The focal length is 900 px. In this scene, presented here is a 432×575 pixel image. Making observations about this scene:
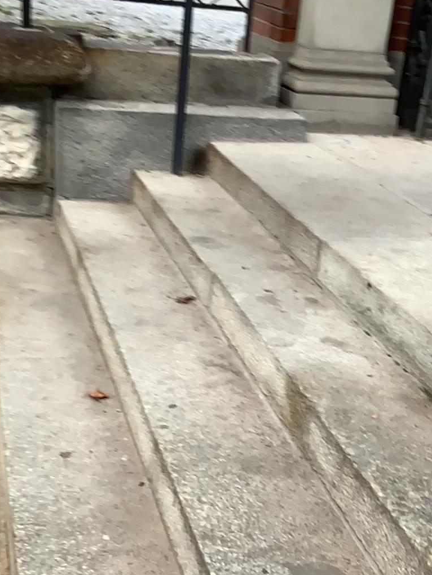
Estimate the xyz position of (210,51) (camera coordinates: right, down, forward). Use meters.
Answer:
(-0.02, -1.10, 4.34)

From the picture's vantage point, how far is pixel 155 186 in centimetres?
365

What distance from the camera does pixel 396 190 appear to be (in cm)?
340

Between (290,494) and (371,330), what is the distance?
0.66m

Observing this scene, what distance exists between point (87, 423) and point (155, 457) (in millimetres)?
380

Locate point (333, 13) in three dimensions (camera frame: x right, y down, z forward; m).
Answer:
(0.55, -1.27, 4.32)

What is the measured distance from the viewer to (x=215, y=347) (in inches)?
102

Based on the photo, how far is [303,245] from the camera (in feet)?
9.73

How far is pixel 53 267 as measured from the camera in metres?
3.51

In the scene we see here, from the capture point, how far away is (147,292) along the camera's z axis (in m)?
2.99

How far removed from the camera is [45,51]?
3835 millimetres

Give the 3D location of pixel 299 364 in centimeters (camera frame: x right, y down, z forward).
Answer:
(21, 19, 221)

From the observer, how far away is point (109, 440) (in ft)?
7.66

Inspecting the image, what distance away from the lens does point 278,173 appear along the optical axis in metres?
3.50
